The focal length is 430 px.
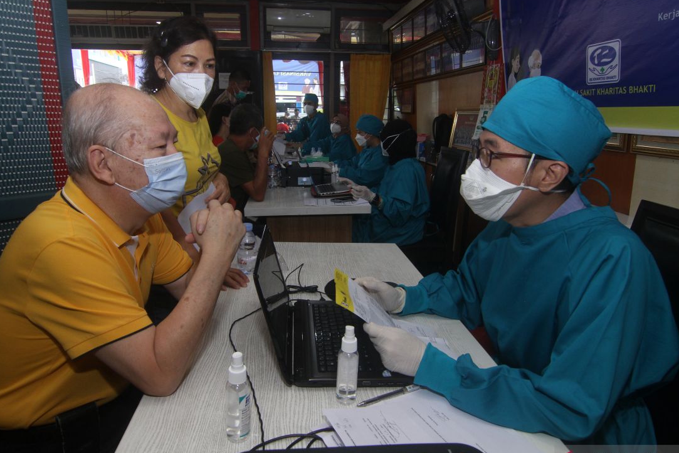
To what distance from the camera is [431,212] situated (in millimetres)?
3000

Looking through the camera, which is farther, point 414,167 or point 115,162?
point 414,167

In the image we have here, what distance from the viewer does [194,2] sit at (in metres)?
6.04

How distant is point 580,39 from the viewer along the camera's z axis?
2.02m

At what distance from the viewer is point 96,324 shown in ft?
2.76

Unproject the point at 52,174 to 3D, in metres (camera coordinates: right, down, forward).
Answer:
(-0.95, -0.17, 1.40)

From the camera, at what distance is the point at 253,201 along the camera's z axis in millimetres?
2838

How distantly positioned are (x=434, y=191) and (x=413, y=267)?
1.44 m

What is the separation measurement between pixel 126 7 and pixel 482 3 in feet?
16.7

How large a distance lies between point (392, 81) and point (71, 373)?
21.0 ft

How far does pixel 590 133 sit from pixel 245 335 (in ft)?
3.18

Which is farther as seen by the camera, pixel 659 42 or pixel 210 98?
pixel 210 98

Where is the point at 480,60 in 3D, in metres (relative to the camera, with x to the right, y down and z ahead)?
(1.21, -1.42, 3.67)

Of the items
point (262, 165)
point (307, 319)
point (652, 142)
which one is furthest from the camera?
point (262, 165)

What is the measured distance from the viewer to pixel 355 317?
1.17 meters

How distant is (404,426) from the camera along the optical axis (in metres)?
0.79

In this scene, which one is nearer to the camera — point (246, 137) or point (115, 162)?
point (115, 162)

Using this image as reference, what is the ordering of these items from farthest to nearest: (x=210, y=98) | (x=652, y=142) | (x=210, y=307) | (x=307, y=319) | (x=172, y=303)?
(x=210, y=98) → (x=652, y=142) → (x=172, y=303) → (x=307, y=319) → (x=210, y=307)

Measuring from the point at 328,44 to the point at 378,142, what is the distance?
11.1ft

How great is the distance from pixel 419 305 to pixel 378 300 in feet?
0.43

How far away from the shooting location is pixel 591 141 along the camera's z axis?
0.98 m

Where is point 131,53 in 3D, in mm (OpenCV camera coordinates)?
(-3057, -2552, 6218)

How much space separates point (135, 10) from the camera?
5973 mm
